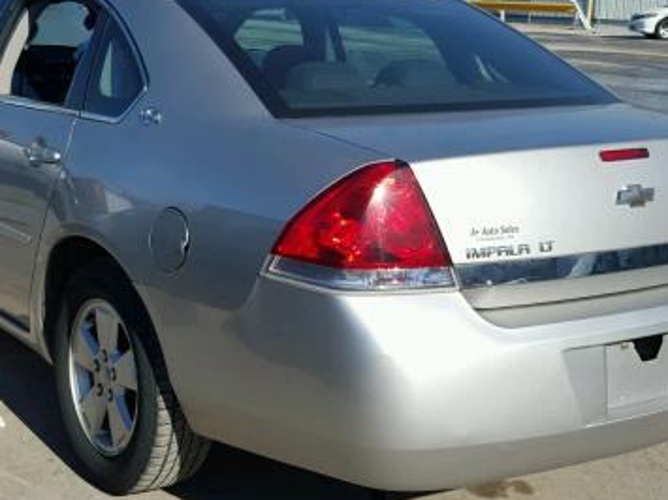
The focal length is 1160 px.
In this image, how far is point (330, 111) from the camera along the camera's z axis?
3241mm

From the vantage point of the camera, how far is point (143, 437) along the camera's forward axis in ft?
11.0

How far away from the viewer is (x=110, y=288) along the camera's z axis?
11.2ft

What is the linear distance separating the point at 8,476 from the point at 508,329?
1.78 m

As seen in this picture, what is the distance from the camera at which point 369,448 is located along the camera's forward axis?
282cm

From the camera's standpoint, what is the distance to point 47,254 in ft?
12.1

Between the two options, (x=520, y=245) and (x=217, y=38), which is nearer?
(x=520, y=245)

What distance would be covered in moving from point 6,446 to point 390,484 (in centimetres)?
163

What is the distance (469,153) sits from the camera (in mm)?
2900

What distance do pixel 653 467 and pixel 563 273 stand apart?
1.33 m

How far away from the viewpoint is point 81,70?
12.3ft

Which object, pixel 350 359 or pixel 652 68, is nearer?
pixel 350 359

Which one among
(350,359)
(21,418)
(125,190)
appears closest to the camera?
(350,359)

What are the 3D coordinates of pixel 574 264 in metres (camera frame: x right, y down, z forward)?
(0.61, 0.04, 2.98)

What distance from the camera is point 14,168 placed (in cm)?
382

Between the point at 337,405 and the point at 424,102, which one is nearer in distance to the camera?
the point at 337,405

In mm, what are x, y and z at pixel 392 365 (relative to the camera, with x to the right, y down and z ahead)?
(136, 271, 2735)

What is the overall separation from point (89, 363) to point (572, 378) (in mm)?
1541

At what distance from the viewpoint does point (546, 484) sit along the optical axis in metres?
3.83

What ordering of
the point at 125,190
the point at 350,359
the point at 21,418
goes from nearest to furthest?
1. the point at 350,359
2. the point at 125,190
3. the point at 21,418

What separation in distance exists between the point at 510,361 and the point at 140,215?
1109mm

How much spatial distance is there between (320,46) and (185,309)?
1.09 metres

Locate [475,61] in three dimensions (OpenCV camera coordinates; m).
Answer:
(0.47, -0.63, 3.87)
